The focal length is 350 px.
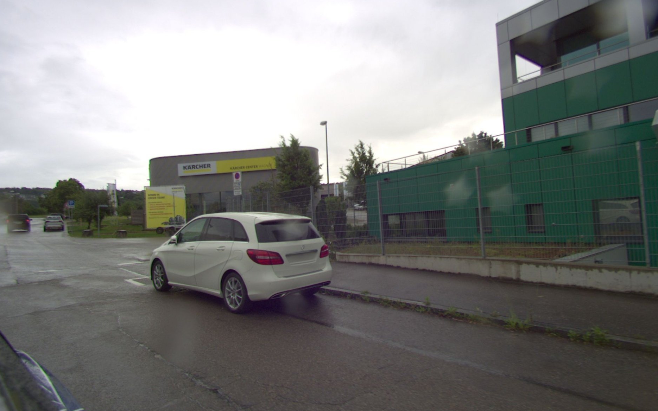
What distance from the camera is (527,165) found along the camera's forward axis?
1329 centimetres

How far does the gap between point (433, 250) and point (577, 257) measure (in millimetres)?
4676

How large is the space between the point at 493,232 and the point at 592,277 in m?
8.82

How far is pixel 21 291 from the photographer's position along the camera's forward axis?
313 inches

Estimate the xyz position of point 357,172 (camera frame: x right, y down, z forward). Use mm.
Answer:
(1922, -2185, 23761)

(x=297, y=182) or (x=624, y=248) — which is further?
(x=297, y=182)

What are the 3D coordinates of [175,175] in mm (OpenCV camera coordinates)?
(-18677, -3582, 42424)

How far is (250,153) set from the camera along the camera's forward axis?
137 feet

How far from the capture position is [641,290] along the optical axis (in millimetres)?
5415

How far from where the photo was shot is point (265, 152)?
41750 millimetres

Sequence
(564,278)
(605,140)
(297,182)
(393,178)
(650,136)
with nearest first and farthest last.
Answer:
(564,278) < (650,136) < (605,140) < (393,178) < (297,182)

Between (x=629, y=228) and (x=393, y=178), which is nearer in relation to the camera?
(x=629, y=228)

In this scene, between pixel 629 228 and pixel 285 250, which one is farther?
pixel 629 228

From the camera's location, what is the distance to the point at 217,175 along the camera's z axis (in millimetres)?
41771

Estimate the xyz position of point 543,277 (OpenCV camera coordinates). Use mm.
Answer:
(3869, 1274, 6366)

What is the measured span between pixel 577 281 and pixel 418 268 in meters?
3.04

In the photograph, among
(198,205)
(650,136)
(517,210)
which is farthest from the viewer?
(198,205)

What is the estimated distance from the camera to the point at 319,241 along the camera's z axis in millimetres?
5950

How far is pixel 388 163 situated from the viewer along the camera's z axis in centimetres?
1971

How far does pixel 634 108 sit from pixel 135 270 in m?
20.7

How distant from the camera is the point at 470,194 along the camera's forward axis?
15.1 metres

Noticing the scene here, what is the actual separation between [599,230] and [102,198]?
41813mm

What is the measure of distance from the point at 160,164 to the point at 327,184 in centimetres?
2642
